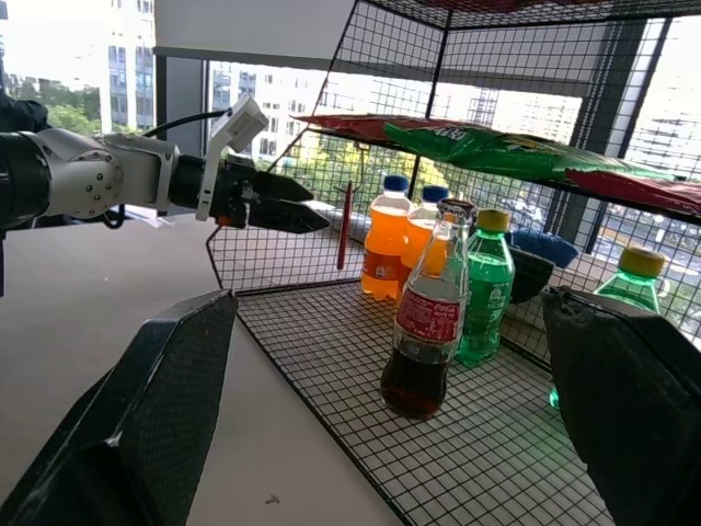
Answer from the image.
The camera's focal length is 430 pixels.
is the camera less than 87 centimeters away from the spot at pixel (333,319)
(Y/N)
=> Y.
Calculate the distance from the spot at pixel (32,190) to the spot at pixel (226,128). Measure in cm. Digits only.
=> 15.0
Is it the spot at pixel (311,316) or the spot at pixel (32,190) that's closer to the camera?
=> spot at pixel (32,190)
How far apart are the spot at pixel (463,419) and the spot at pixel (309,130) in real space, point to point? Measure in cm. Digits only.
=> 29.1
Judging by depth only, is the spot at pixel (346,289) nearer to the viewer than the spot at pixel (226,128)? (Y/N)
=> N.
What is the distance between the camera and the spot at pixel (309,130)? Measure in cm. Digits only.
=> 40.9
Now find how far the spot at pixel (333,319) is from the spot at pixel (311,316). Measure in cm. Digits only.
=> 2.5
